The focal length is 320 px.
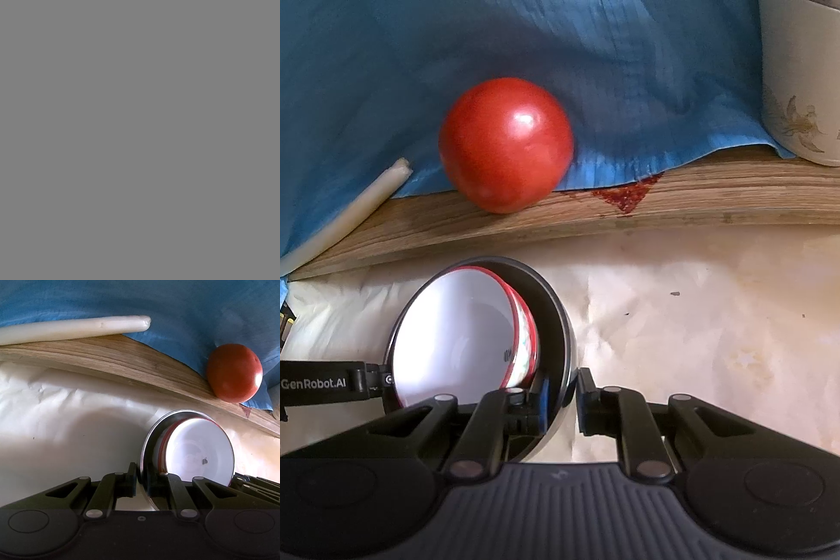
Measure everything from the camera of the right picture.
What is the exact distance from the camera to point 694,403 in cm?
8.1

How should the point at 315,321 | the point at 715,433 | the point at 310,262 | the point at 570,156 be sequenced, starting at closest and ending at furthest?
the point at 715,433, the point at 570,156, the point at 310,262, the point at 315,321

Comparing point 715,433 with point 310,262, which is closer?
point 715,433

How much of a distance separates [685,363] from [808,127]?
0.474 feet

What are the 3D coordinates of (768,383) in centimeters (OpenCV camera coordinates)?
(11.4, 5.5, 13.9)

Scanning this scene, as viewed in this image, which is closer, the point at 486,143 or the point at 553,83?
the point at 486,143

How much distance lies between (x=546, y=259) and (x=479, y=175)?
94 mm

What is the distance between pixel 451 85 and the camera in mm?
152

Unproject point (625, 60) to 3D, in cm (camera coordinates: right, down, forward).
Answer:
(3.4, -11.6, 13.7)

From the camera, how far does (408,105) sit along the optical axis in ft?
0.58

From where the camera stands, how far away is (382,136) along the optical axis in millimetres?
202

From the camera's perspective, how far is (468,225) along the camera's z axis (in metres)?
0.18

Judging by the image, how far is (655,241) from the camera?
0.635 feet

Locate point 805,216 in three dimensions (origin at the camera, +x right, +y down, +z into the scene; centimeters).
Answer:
(11.8, -3.3, 11.8)

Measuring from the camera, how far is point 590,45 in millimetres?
127

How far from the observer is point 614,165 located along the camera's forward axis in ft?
0.52

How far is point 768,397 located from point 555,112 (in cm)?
18.0

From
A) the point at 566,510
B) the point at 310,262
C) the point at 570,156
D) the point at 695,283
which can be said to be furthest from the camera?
the point at 310,262

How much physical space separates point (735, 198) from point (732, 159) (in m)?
0.03

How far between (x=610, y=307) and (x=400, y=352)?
0.416 feet

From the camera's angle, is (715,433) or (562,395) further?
(562,395)

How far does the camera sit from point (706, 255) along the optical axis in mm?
181

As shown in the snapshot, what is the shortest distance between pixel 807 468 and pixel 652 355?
13.1 cm
